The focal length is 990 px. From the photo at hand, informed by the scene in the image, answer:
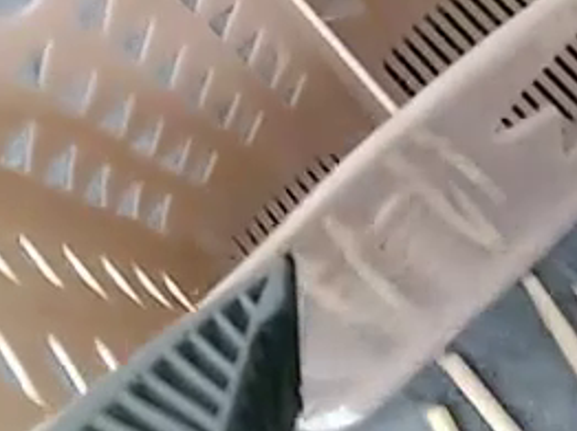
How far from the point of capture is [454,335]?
0.261 metres

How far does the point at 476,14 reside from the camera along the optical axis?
0.909 ft

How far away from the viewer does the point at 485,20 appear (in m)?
0.277

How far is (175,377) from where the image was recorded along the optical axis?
10.6 centimetres

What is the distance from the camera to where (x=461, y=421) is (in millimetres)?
265

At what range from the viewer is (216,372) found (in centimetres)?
10.6

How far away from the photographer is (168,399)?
0.102 m

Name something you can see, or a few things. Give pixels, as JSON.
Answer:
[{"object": "basket", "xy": [38, 144]}]

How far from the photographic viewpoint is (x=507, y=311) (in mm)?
265

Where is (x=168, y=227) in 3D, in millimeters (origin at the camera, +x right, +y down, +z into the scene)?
(-32, 3, 274)
